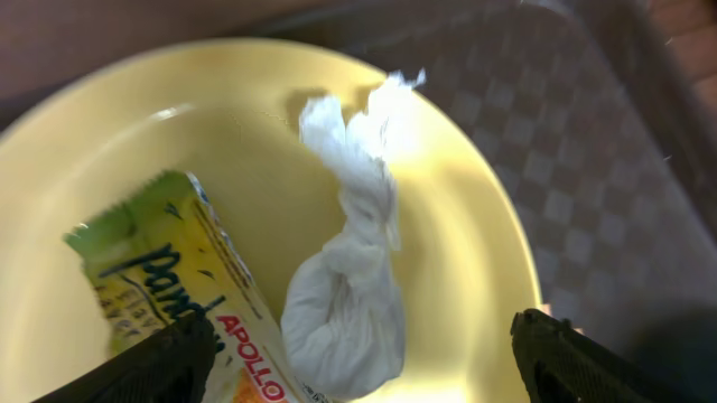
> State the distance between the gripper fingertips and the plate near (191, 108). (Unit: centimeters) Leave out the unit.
9.3
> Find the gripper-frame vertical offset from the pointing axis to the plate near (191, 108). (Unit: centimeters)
up by 4.6
